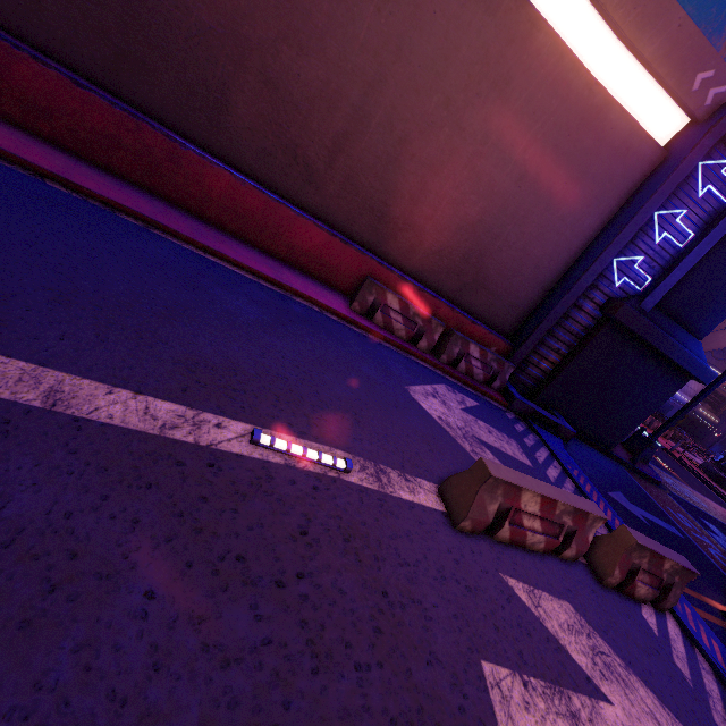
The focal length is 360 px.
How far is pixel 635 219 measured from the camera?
9.70 m

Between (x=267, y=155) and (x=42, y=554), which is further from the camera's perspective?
(x=267, y=155)

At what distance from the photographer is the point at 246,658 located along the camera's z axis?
2.21 m

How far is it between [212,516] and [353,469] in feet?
5.90

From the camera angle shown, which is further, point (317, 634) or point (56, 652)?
point (317, 634)

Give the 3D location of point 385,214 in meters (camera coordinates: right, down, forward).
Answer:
(0.59, -3.96, 9.72)

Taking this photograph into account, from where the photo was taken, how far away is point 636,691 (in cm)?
391

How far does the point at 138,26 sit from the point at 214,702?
1008cm

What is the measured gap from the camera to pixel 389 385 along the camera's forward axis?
699cm

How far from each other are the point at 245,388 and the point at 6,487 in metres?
2.33

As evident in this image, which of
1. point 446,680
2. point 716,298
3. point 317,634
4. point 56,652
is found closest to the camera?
point 56,652

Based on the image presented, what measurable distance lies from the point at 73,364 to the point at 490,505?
468 centimetres

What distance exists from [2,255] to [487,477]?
591cm

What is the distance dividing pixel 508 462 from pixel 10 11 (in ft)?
39.6

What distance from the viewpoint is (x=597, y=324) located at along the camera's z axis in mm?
11117

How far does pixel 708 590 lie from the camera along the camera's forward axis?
25.0 ft

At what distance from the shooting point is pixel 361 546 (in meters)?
3.41

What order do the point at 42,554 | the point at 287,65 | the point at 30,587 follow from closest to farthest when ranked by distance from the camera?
the point at 30,587 < the point at 42,554 < the point at 287,65

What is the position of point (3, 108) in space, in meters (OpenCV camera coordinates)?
(-6.41, -4.54, 6.48)

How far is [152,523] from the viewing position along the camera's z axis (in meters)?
2.54

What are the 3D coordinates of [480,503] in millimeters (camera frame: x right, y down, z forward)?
(1425, 1701, 4406)

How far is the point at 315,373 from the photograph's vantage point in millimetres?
5684

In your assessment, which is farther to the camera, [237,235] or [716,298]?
[716,298]
